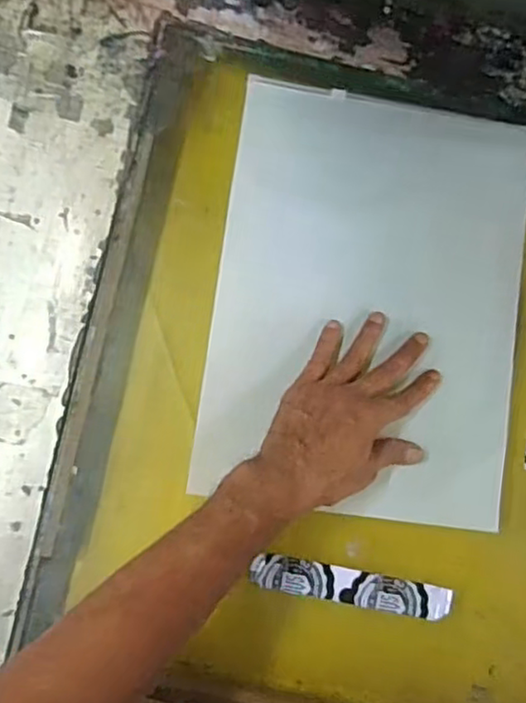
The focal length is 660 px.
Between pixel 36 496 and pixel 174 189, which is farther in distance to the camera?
pixel 174 189

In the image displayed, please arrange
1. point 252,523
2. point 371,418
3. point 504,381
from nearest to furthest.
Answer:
point 252,523 → point 371,418 → point 504,381

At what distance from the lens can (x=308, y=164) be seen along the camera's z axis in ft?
1.807

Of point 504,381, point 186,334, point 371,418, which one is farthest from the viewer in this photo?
point 186,334

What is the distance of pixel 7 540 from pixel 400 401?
31.8 centimetres

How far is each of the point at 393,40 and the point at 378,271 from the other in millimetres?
203

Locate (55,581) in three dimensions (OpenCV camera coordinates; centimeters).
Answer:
(-15.9, 17.7, 51.6)

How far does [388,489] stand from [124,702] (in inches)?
9.70

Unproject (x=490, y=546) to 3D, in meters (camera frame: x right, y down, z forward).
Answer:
(0.200, 0.171, 0.560)

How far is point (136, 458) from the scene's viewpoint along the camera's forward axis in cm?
56.4

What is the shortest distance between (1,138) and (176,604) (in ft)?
1.300

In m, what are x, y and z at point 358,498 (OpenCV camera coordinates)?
(0.075, 0.116, 0.511)

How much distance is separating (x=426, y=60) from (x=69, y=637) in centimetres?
52.4

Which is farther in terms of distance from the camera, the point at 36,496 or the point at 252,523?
the point at 36,496

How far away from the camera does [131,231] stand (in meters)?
0.565

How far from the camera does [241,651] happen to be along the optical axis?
1.761 feet

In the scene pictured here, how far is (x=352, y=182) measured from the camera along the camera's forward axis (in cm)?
55.2

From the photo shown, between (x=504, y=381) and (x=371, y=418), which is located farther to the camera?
(x=504, y=381)

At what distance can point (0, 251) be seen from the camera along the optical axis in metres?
0.550

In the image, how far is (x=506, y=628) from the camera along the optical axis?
54.9cm

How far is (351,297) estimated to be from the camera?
0.550 meters

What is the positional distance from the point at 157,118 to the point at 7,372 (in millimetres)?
240

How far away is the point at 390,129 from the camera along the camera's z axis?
558mm
